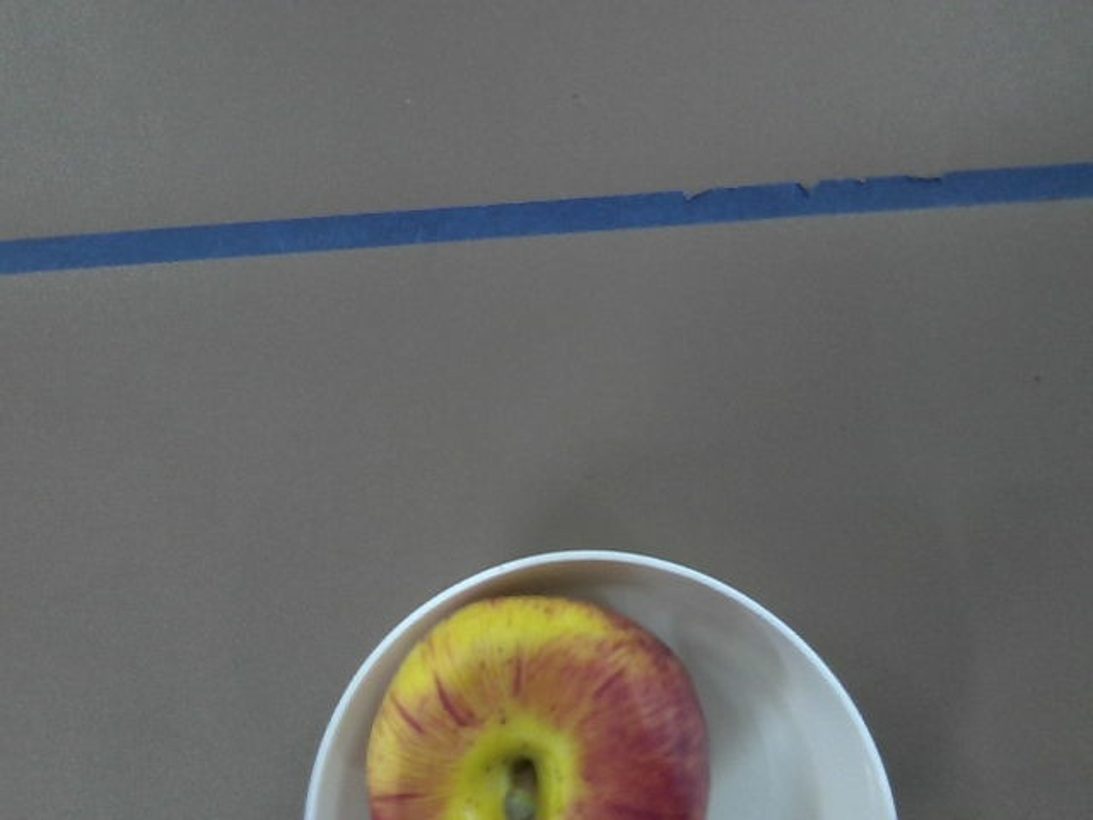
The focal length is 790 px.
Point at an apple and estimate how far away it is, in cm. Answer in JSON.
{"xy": [538, 720], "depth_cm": 15.7}
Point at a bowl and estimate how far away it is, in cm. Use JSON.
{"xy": [805, 726], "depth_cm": 18.5}
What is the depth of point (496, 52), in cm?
22.2
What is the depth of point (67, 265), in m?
0.225
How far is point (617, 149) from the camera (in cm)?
21.8
